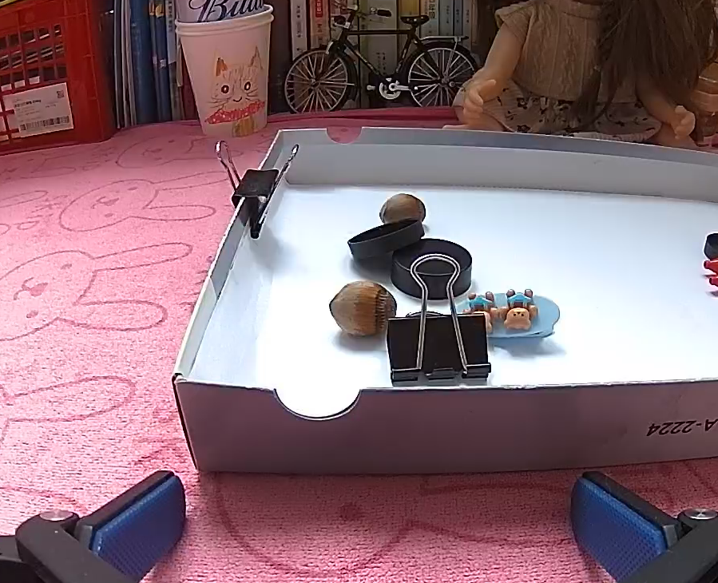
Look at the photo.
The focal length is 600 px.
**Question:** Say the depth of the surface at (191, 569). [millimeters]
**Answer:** I'd estimate 135 millimeters.

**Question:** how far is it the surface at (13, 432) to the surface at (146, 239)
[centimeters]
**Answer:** About 14.2 centimeters apart.

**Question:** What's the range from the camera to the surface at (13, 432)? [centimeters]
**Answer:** Looks like 17.5 centimeters.

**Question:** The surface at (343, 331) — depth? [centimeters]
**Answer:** Depth: 21.8 centimeters.

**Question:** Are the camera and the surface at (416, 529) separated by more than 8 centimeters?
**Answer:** Yes.

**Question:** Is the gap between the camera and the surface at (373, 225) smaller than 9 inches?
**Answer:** No.

